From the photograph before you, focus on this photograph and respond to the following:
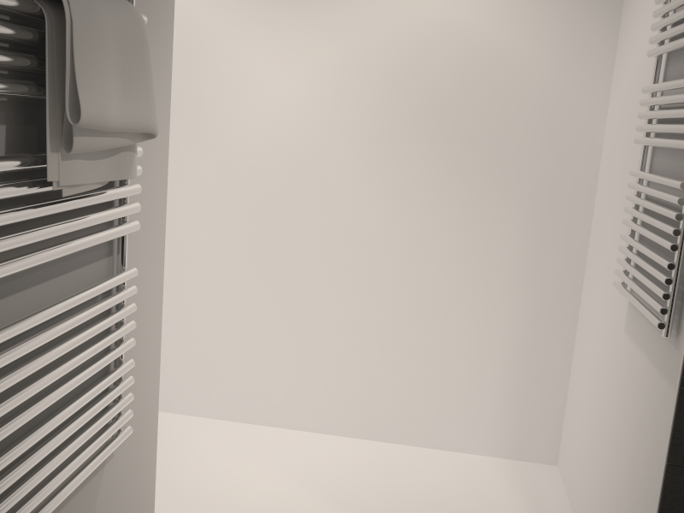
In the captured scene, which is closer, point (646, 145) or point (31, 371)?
point (31, 371)

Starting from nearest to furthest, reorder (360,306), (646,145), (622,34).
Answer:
1. (646,145)
2. (622,34)
3. (360,306)

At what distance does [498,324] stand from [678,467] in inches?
48.6

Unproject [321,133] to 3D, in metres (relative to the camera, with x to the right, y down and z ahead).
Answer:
(-0.08, -0.47, 2.90)

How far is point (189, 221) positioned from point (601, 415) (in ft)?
5.54

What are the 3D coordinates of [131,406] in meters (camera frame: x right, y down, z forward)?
(-0.44, 0.32, 1.59)

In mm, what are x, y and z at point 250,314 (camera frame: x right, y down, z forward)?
(-373, 234, 3067)

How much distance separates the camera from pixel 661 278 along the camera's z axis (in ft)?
5.73

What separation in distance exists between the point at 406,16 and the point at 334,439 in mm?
1668

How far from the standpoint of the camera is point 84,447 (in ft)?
4.30

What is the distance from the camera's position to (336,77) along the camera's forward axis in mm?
2859

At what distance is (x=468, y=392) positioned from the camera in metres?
3.00

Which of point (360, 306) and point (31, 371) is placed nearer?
point (31, 371)

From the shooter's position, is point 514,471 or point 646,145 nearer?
point 646,145

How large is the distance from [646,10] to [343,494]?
1859mm

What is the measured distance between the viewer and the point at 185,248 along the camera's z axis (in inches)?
120

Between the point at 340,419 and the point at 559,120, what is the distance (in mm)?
1443

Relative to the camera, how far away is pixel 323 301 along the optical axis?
9.89 feet

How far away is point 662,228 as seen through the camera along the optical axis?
1781mm

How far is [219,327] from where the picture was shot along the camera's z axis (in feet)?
10.1

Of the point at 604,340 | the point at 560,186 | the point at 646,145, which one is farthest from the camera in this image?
the point at 560,186

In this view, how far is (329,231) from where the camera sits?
2.96 metres

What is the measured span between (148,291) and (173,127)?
150 cm
